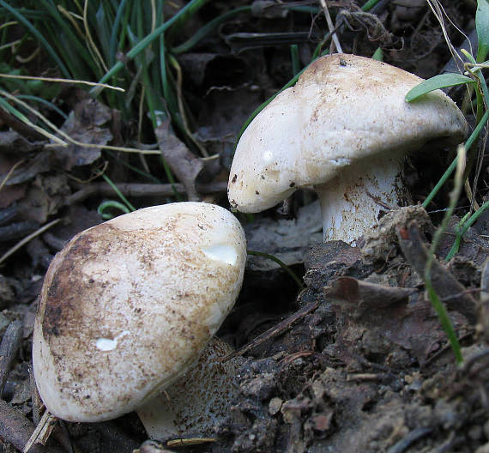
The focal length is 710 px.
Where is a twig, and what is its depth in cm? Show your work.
Position in the image: (142, 190)
Edges: (67, 199), (226, 187)
Size in the image = √((226 − 67)² + (199 − 187)²) = 159 px
True size ≈ 6.4 cm
Depth = focal length × true size ÷ size in the image = 710 × 6.4 ÷ 159 = 28.6 cm
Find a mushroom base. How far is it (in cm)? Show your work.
Position in the image: (195, 396)
Edges: (150, 437), (240, 357)
Size in the image = √((240 − 150)² + (437 − 357)²) = 120 px
True size ≈ 3.6 cm
Depth = focal length × true size ÷ size in the image = 710 × 3.6 ÷ 120 = 21.3 cm
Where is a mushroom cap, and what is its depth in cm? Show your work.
Position in the image: (334, 128)
Edges: (231, 169), (438, 90)
Size in the image = √((438 − 231)² + (169 − 90)²) = 222 px
True size ≈ 6.4 cm
Depth = focal length × true size ÷ size in the image = 710 × 6.4 ÷ 222 = 20.5 cm
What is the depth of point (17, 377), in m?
0.24
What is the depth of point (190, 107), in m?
0.31
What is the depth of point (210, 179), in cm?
28.4
